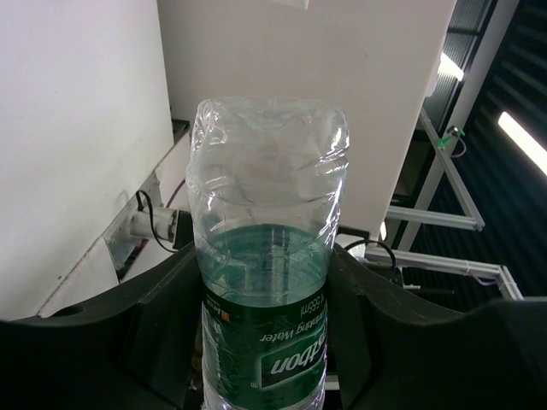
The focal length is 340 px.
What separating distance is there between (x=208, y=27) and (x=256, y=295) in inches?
28.99

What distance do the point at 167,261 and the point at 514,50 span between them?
4.046 meters

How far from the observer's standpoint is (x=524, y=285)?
244.8 cm

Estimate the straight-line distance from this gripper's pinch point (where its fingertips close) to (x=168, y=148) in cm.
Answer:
68.8

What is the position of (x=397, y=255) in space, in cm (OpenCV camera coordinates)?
(36.0, 15.1, 99.9)

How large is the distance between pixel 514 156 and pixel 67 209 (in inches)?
133.65

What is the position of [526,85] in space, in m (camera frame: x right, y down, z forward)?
(2.148, -1.031, 2.856)

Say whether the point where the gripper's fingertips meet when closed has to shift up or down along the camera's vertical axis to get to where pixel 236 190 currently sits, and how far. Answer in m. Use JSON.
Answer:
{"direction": "up", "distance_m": 0.023}

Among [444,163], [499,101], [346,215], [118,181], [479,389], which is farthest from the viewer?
[499,101]

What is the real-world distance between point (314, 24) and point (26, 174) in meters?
0.571

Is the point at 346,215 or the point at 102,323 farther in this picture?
the point at 346,215

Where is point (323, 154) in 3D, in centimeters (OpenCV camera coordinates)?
(1.5, -1.6, 10.5)

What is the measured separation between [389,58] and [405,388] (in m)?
0.735

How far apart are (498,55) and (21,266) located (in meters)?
4.079

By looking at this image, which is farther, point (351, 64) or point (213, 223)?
point (351, 64)

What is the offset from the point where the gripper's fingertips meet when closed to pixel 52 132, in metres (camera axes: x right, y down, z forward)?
(-0.271, -0.108, 0.261)

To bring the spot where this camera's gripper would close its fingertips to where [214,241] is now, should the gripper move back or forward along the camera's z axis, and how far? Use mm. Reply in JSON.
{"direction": "back", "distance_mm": 41}

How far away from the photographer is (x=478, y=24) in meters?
3.195

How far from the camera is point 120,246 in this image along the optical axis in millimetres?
608

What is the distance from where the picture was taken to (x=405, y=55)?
0.671 meters

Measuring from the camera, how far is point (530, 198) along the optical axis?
8.483 feet

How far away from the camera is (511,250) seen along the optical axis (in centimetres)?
267.0

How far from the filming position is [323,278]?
11.7 centimetres

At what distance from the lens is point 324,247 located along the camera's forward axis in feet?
0.371

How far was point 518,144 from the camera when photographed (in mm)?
2603

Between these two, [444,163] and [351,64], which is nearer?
[351,64]

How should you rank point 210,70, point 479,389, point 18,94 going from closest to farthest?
point 479,389, point 18,94, point 210,70
